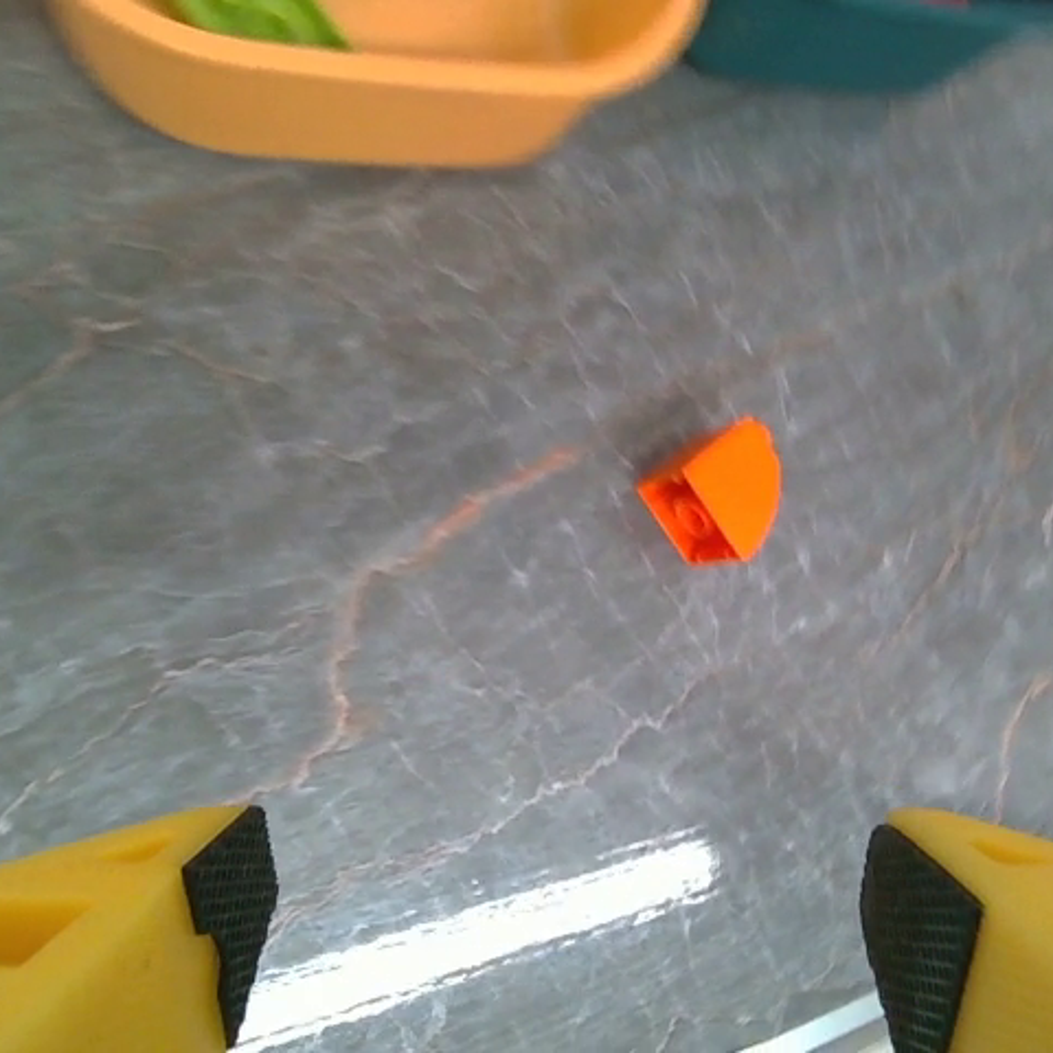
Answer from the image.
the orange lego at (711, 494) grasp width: 4.1 cm.
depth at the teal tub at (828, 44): 26.1 cm.
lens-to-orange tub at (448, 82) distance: 19.0 cm.
